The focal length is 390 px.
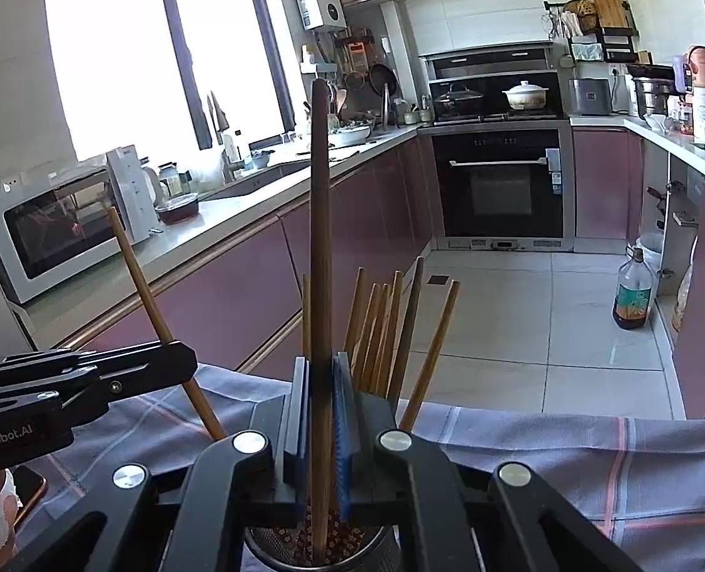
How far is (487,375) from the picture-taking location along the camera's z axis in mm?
1404

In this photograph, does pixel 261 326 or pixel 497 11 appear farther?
pixel 497 11

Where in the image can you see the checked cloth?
(662,473)

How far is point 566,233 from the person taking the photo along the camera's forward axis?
203.4 centimetres

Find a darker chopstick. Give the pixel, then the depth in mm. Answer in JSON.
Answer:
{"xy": [318, 228], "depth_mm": 114}

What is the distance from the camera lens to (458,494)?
64 millimetres

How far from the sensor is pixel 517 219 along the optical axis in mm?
2155

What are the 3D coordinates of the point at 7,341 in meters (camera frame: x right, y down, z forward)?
(-0.505, 0.088, 0.395)

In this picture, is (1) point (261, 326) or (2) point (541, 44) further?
(2) point (541, 44)

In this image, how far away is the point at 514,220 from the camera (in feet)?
7.108

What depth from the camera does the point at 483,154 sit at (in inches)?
80.63

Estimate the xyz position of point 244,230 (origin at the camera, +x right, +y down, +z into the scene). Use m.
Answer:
(-0.282, -0.145, 0.979)

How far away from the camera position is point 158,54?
4.421ft

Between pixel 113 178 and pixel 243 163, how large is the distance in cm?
86.6

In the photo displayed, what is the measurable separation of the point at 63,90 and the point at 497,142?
2128 mm

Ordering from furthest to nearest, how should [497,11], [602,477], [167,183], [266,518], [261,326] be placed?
[497,11] → [167,183] → [261,326] → [602,477] → [266,518]

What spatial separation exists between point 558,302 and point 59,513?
194.3 cm

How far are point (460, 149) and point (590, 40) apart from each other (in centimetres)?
125.0

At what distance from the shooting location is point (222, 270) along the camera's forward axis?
2.977ft
